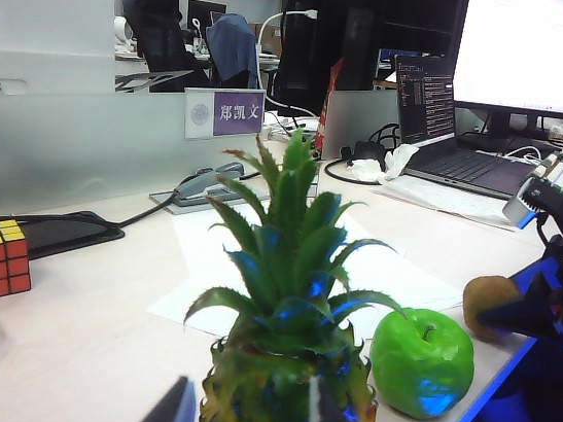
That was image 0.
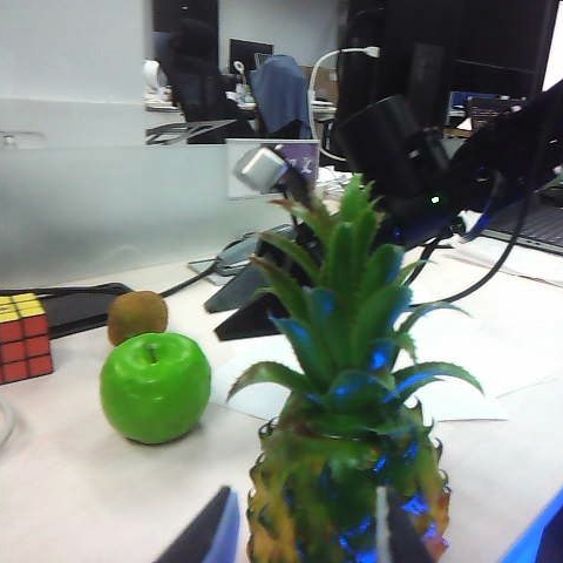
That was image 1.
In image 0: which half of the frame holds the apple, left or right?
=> Right.
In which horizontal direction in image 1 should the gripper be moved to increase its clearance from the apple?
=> Right.
